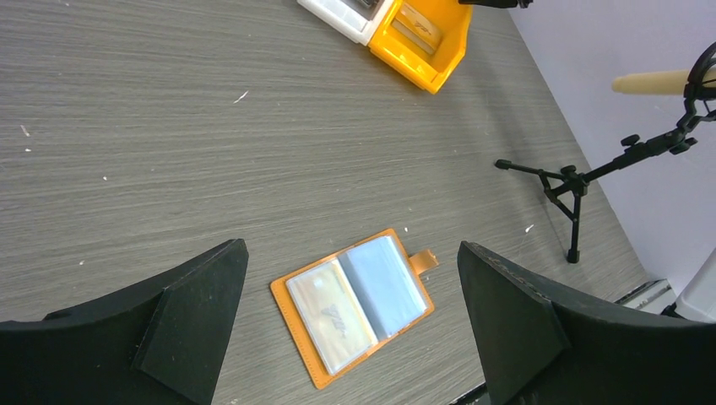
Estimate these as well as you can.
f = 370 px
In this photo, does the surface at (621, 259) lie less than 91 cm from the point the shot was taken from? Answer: Yes
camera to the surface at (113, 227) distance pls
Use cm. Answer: 29.4 cm
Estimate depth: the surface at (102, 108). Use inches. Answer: 12.8 in
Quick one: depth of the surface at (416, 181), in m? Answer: 0.477 m
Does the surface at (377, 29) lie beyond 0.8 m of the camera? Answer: No
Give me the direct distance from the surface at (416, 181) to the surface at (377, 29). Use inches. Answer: 8.3 in
